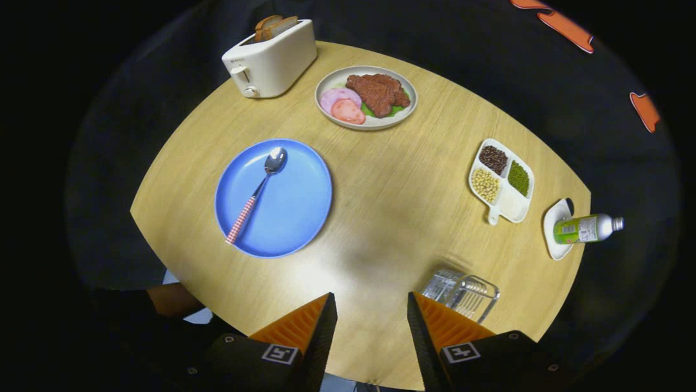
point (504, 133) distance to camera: 36.5 cm
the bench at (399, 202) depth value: 32.7 cm
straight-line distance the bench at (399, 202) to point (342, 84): 32.5 cm
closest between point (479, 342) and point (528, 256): point (479, 342)
